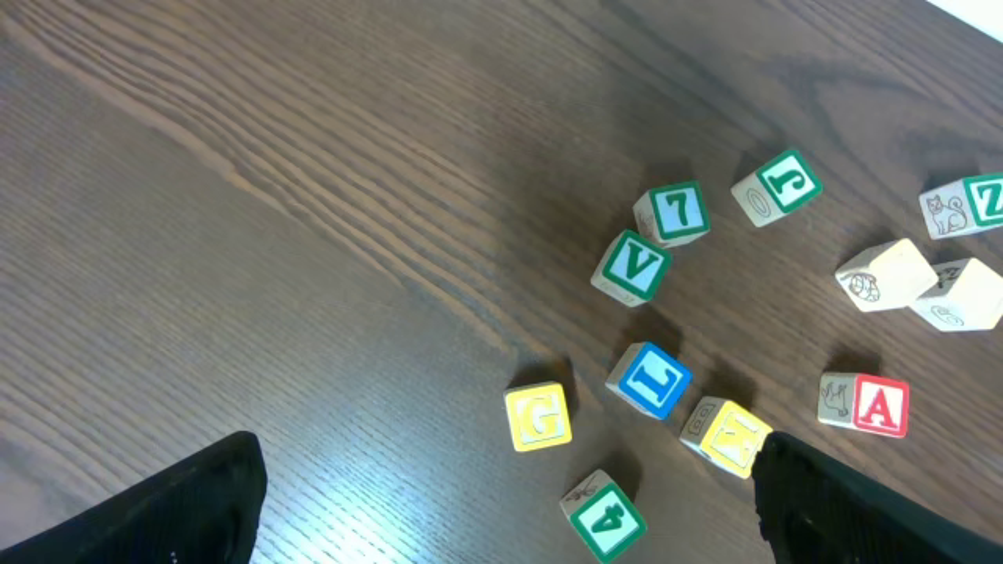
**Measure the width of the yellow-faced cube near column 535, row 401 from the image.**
0.031 meters, roughly.

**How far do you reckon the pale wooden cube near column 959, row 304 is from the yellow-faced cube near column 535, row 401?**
Estimated: 0.242 meters.

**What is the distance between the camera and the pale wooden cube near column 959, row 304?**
About 0.279 meters.

